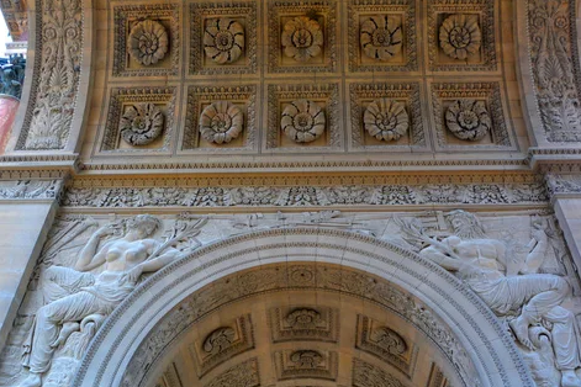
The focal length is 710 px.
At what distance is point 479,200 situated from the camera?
471 inches

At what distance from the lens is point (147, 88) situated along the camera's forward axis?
533 inches

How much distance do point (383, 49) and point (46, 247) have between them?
7120 millimetres

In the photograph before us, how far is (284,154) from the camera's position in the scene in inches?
502

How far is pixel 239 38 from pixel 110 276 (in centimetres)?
537

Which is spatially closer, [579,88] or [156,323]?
[156,323]

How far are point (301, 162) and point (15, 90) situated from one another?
257 inches

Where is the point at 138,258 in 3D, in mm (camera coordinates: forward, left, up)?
(11188, 2400, -1024)

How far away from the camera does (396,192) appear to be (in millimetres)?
12054

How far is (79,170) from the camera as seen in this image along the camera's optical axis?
489 inches

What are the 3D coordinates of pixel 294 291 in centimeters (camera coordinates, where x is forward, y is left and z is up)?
(1179, -6, -163)

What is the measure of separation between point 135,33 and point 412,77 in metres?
5.43

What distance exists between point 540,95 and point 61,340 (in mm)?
9281

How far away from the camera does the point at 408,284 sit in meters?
10.8

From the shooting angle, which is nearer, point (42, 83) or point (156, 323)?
point (156, 323)

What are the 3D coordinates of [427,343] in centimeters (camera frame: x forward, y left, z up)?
(1102, -212, -232)

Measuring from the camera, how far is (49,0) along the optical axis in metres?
13.3

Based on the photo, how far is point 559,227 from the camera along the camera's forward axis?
11.5 metres

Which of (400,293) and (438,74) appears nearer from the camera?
(400,293)

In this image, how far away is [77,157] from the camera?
40.3ft

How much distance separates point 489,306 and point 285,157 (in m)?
4.36
